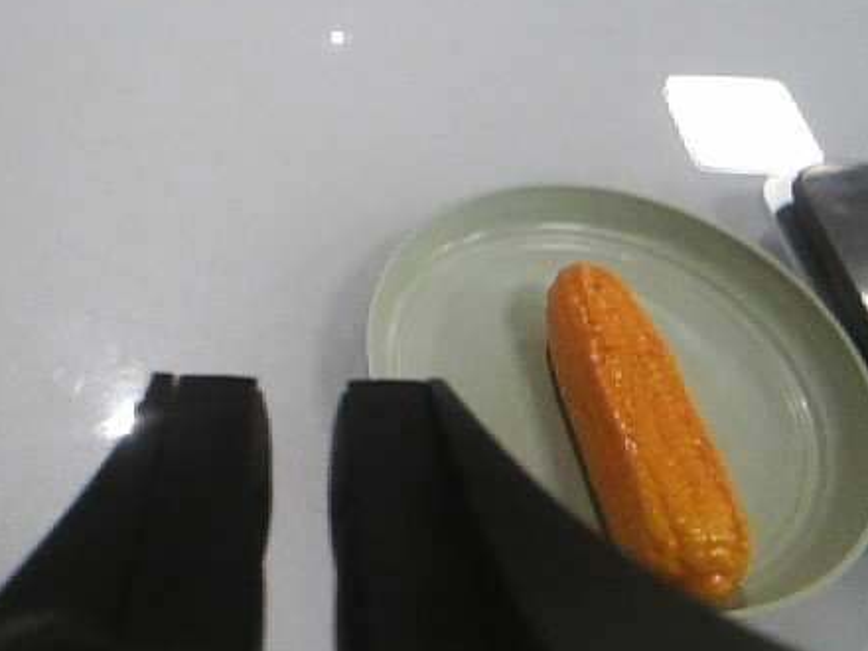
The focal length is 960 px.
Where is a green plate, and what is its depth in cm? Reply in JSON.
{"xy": [782, 387], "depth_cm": 39.9}
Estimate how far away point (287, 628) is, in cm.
33.0
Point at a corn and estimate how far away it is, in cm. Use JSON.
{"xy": [657, 476], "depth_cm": 32.6}
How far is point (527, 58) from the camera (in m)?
0.554
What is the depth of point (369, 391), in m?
0.111
